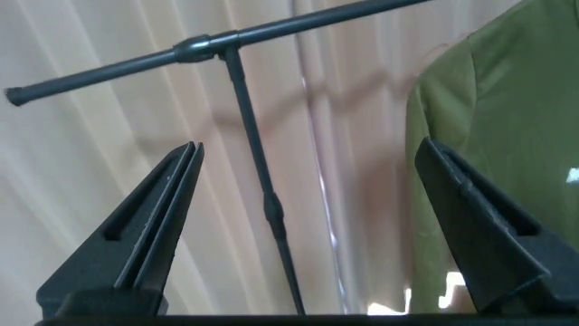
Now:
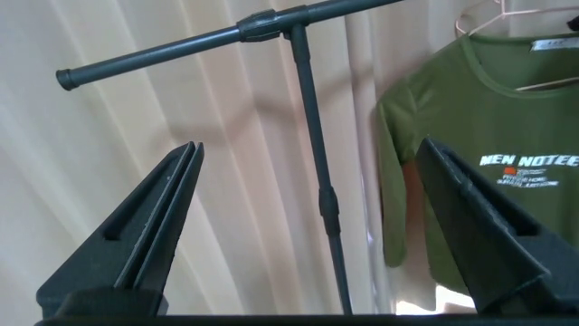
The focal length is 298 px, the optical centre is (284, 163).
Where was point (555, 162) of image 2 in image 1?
hidden
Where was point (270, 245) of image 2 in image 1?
[240, 246]
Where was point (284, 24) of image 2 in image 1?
[217, 47]
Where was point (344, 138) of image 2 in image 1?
[304, 146]
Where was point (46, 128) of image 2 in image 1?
[21, 133]
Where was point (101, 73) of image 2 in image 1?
[52, 91]
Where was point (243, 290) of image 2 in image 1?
[215, 288]
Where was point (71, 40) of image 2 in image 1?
[43, 54]
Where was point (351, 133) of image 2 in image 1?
[310, 142]
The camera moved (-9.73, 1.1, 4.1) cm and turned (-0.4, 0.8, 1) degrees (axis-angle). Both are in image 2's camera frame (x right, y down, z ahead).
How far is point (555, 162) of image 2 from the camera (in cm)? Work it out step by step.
Same point in image 1: hidden, so can't triangulate
Depth by eye ≈ 41.5 cm
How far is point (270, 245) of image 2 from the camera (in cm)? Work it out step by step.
Same point in image 1: (240, 246)
Lens distortion: small
With the camera's turn undone = (240, 246) rotated by (0.4, -0.8, -1) degrees = (237, 245)
Disparity in x = 237 - 270 = -33 px
Pixels from centre = 237 - 284 = -47 px
Depth = (focal length × move right - pixels from centre × move ahead) / disparity = (298 × (-9.73) - (-47) × 4.1) / (-33) = (-2899.54 - (-192.7)) / (-33) = -2706.84 / (-33) = 82.0 cm
